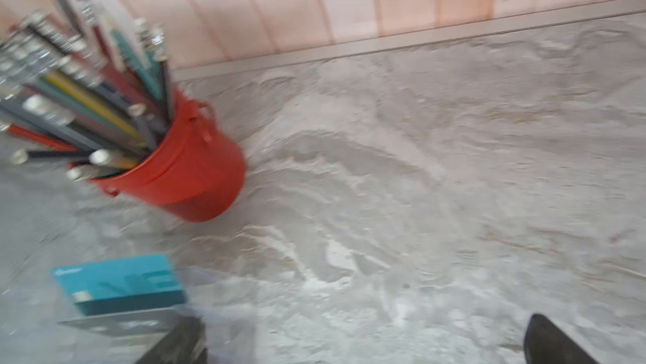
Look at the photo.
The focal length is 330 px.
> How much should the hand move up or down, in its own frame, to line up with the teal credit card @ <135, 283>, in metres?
0.090 m down
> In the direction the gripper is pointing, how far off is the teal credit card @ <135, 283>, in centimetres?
10.0 cm
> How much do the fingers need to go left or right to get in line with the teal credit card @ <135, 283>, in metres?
0.152 m to the left
